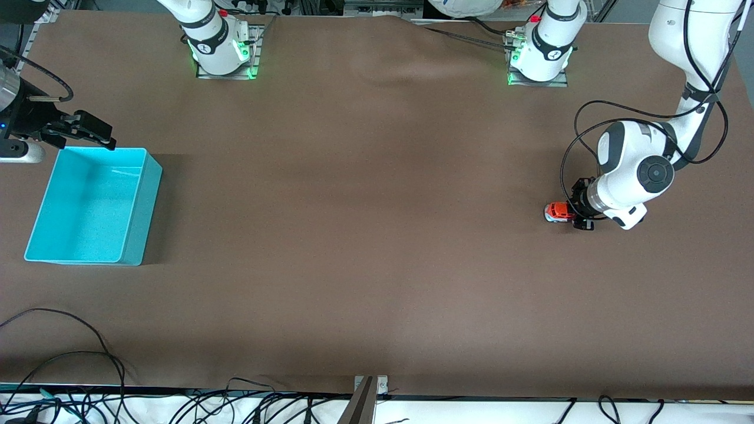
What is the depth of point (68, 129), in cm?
61.5
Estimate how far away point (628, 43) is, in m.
1.294
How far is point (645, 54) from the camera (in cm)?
128.6
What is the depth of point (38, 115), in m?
0.562
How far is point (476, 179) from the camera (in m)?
1.137
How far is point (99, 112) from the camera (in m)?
1.217
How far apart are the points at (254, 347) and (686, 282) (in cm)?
116.7
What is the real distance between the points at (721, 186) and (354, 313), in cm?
113.9
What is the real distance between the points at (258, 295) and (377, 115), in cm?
64.2
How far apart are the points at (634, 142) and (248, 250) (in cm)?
94.8
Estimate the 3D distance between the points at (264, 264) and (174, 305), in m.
0.252
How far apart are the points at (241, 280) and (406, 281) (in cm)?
44.9
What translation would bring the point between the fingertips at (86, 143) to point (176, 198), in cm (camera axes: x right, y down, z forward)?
-5.9, 8.3, 42.4
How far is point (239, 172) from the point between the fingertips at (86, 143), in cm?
46.3
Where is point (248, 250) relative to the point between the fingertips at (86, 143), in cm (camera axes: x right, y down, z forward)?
16.8, 23.1, 37.4
